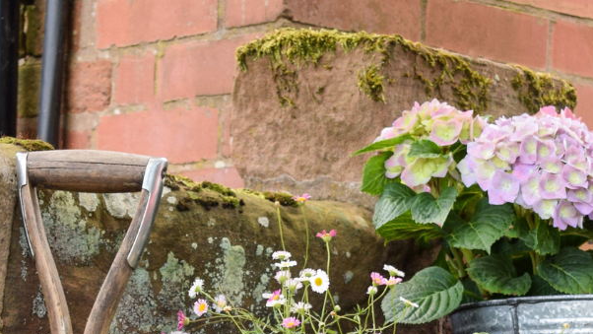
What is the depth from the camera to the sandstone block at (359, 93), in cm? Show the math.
Opposite edges: (237, 69), (575, 102)
Physical span across the line of sight: about 33.2 cm
Apparent span = sqrt((575 - 237)^2 + (102 - 69)^2) = 340 px
Focal length: about 3810 px
Distance = focal length * physical span / apparent span = 3810 * 33.2 / 340 = 372.0 cm
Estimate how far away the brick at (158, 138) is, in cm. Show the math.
Opposite edges: (95, 135), (222, 131)
Physical span across the line of sight: about 13.8 cm
Apparent span = sqrt((222 - 95)^2 + (135 - 131)^2) = 127 px
Distance = focal length * physical span / apparent span = 3810 * 13.8 / 127 = 414.0 cm
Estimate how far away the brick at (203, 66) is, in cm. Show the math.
Opposite edges: (157, 70), (235, 70)
Physical span across the line of sight: about 8.4 cm
Apparent span = 235 - 157 = 78 px
Distance = focal length * physical span / apparent span = 3810 * 8.4 / 78 = 410.3 cm
